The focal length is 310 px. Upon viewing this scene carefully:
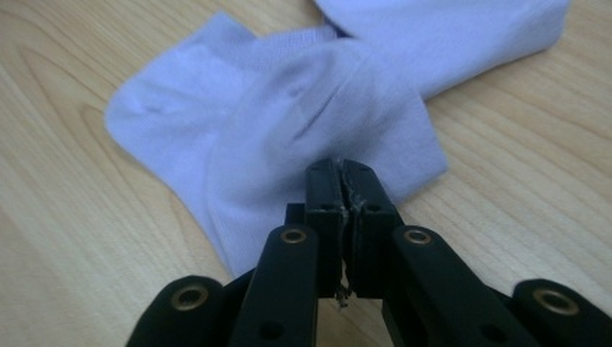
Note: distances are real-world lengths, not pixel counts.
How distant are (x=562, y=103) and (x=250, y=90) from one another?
0.13m

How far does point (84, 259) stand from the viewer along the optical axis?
112mm

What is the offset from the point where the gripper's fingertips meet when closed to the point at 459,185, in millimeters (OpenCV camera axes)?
(50, -2, 6)

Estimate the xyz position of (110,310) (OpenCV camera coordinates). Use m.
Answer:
(-0.066, 0.046, 0.106)

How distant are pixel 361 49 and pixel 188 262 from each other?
0.09 meters

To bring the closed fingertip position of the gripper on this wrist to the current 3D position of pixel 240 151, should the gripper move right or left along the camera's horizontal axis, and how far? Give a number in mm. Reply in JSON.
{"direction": "left", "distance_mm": 29}

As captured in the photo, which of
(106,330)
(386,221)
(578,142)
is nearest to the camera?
(386,221)

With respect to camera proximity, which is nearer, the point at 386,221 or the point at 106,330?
the point at 386,221

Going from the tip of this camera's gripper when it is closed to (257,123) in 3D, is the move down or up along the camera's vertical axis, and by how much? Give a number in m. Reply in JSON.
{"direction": "up", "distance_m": 0.022}

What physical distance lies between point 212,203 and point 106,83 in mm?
89

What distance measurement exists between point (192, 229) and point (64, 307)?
49mm

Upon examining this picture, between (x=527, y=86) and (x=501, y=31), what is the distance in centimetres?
2.9

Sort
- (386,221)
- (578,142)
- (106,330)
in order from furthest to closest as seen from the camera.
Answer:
1. (578,142)
2. (106,330)
3. (386,221)

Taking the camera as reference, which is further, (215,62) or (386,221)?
(215,62)

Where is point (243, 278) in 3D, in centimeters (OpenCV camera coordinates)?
(-1.4, 2.3, 6.8)

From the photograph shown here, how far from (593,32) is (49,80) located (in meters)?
0.25

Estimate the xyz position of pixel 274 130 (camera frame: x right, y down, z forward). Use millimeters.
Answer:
(-9, -13, 97)

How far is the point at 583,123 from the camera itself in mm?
126

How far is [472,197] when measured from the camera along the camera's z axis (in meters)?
0.12

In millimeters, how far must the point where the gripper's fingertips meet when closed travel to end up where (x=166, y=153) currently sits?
66

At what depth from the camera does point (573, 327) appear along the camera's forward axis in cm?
5.0

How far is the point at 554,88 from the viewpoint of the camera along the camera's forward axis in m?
0.13

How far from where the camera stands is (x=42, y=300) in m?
0.11

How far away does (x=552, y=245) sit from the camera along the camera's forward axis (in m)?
0.11

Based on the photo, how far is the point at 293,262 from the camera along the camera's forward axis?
0.207ft

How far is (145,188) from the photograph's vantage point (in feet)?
0.40

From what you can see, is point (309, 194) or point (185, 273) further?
point (185, 273)
